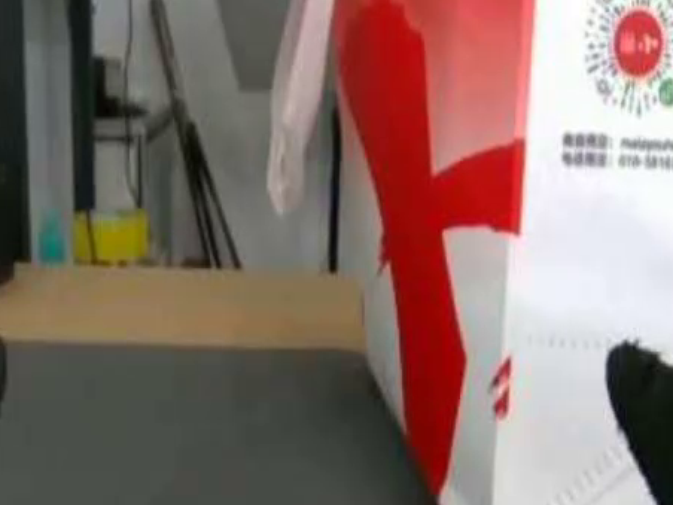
What's the extra depth of the spot at (221, 285) beyond the bag near (663, 201)? Roughly is fine.
about 19 in
For my depth test, please say which of the spot at (367, 75) and the spot at (20, 289) is the farther object.
the spot at (20, 289)
How far does the spot at (277, 258) lie from the point of view of this shot? Roughly is fine.
about 123 in
